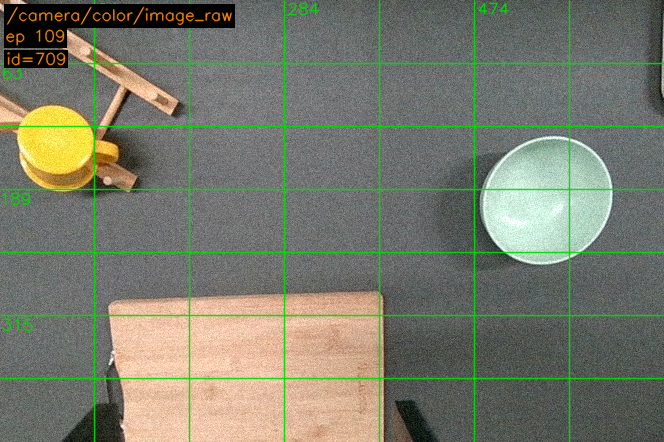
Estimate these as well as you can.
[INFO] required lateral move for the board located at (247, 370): Left.
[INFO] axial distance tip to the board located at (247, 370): 15.8 inches.
